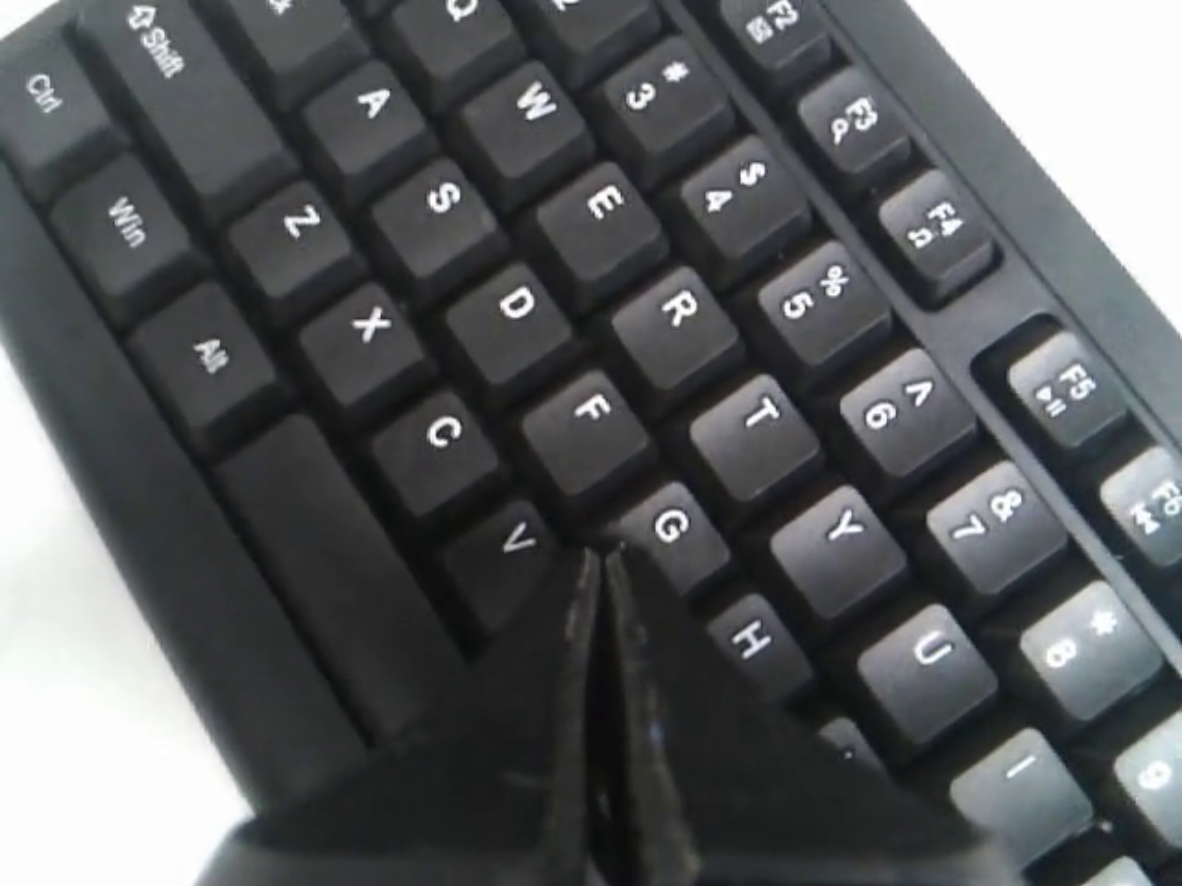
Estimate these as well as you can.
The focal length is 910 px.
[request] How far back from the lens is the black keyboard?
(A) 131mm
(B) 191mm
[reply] A
